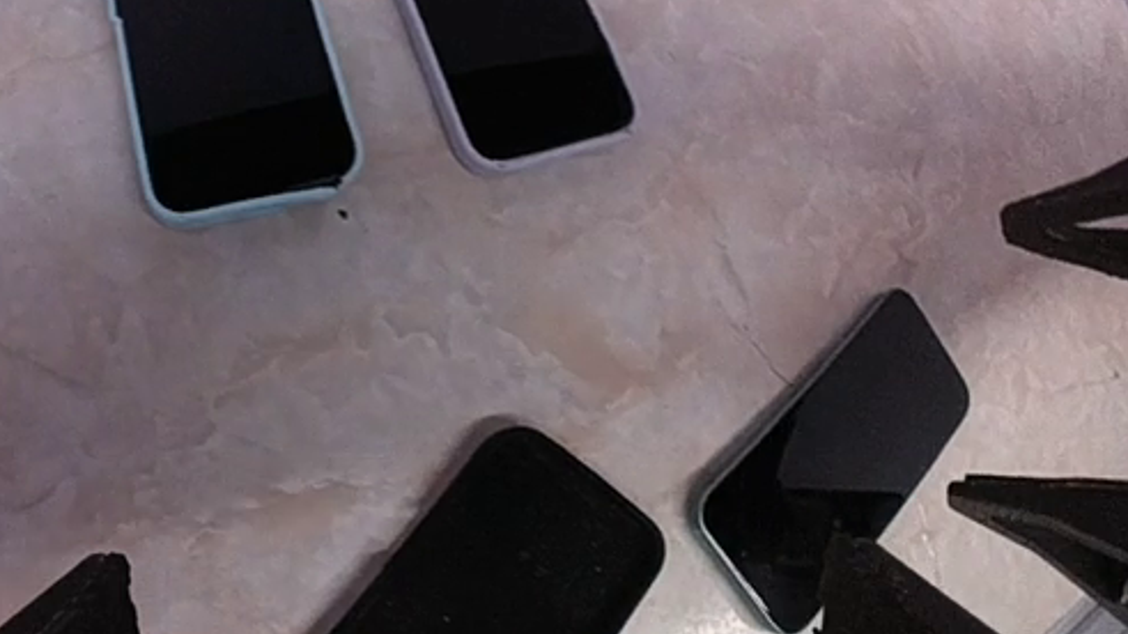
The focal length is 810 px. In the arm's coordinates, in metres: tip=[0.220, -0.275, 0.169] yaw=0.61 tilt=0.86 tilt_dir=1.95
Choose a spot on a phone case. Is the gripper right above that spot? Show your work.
Phone case: at (182, 221)
Where the gripper would land: (350, 546)
Offset right in the image ≈ -0.058 m
Offset up in the image ≈ 0.103 m
Image right, in the arm's axes = (cos(yaw), sin(yaw)) = (cos(0.61), sin(0.61)) = (0.820, 0.573)
Image up, in the arm's axes = (-sin(yaw), cos(yaw)) = (-0.573, 0.820)
Move = offset right * image right + offset up * image up = -0.058 * (0.820, 0.573) + 0.103 * (-0.573, 0.820) = (-0.107, 0.051) m
New position = tip + move = (0.220, -0.275) + (-0.107, 0.051) = (0.113, -0.224) m
Length of the move = sqrt((-0.107)^2 + 0.051^2) = 0.119 m
Lined up (within 0.02 m)? 0.119 >= 0.02, so no
